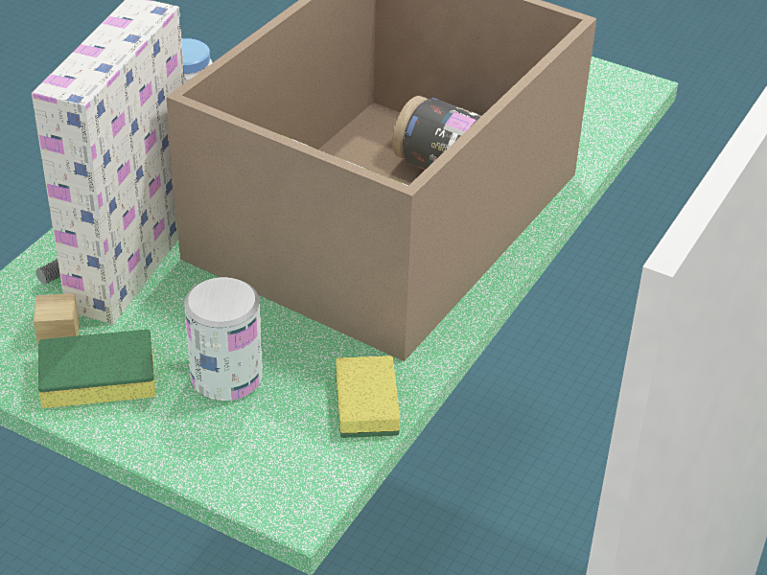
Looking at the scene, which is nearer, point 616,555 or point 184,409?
point 616,555

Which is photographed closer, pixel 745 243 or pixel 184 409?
pixel 745 243

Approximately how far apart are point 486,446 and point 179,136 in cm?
130.3

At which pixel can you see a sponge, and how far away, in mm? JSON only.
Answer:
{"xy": [96, 368], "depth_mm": 1484}

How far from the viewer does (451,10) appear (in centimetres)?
175.2

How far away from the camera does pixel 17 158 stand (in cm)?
333.0

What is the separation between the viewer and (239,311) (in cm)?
143.4

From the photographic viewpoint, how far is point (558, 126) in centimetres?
168.6

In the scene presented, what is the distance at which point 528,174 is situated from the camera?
1.660m

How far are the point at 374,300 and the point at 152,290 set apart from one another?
0.876ft

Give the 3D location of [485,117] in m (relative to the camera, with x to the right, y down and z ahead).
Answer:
(0.105, -0.175, 1.505)

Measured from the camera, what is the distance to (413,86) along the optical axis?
185.4 centimetres

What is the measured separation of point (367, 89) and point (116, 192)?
48.1 cm

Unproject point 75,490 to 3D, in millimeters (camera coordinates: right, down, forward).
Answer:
(-546, 359, 2591)

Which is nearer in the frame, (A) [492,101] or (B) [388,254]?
(B) [388,254]

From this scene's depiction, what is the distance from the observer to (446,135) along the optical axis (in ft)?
5.666

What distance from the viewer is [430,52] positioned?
180.6cm

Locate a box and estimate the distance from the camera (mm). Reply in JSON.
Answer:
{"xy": [112, 155], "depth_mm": 1473}

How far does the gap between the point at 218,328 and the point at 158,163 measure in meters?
0.251
